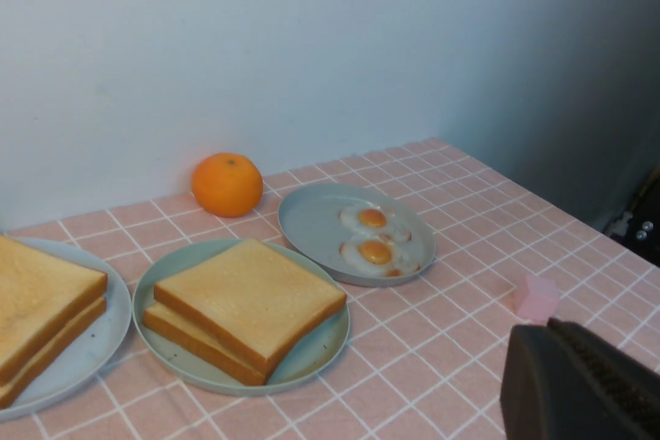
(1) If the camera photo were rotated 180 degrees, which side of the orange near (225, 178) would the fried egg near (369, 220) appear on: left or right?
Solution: Left.
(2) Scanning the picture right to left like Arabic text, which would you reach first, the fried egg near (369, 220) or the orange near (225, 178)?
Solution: The fried egg.
